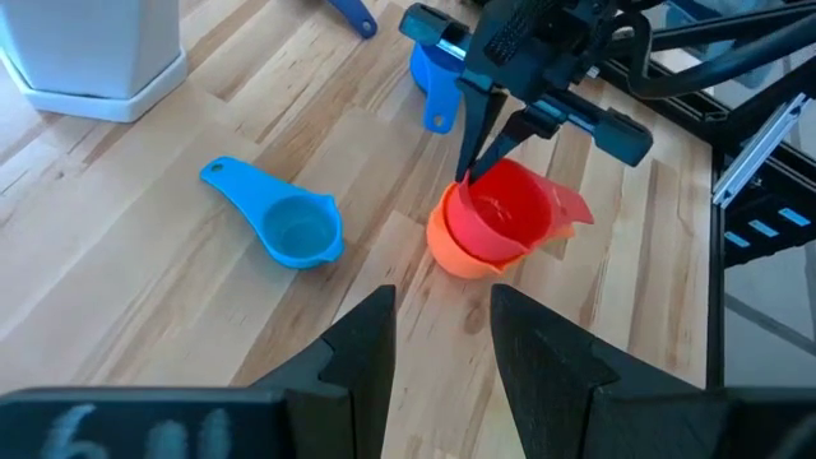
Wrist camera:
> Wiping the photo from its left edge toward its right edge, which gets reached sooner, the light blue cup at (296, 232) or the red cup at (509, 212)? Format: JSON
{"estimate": "the light blue cup"}
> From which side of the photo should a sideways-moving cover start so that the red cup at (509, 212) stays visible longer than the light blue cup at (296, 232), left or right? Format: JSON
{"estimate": "left"}
